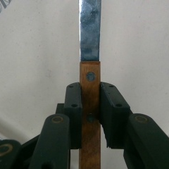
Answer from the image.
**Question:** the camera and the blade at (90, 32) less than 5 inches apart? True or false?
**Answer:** true

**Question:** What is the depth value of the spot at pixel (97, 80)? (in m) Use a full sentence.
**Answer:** Looking through the camera, the spot at pixel (97, 80) is about 0.092 metres away.

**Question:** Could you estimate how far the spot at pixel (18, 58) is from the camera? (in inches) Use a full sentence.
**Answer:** Measured from the camera, the spot at pixel (18, 58) is 5.1 inches away.

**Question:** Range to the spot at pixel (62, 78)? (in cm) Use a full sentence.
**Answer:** Seen from the camera, the spot at pixel (62, 78) lies at a depth of 14.0 centimetres.

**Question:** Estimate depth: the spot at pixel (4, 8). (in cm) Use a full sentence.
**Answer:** Looking through the camera, the spot at pixel (4, 8) is about 12.9 centimetres away.

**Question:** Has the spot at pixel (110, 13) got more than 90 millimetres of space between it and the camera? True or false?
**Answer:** true

